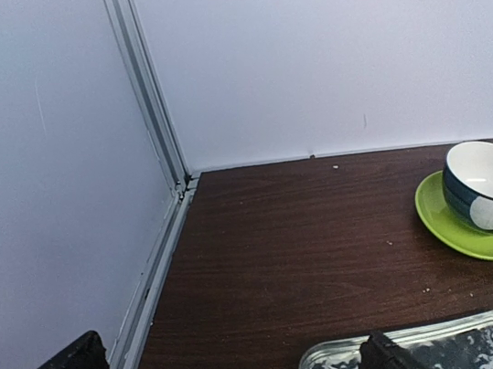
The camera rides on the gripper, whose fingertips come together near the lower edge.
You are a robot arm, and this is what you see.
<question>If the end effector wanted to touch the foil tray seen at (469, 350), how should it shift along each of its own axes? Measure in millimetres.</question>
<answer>The TCP reaches the foil tray seen at (469, 350) after a tool-frame translation of 184 mm to the right, 92 mm down and 42 mm forward.</answer>
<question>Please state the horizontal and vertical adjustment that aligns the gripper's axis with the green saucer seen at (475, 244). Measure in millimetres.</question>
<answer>It's 241 mm to the right and 56 mm down.</answer>
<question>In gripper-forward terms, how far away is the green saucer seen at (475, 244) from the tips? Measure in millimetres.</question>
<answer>Around 134 mm to go.</answer>
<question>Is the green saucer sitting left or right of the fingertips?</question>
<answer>Right for the green saucer.</answer>
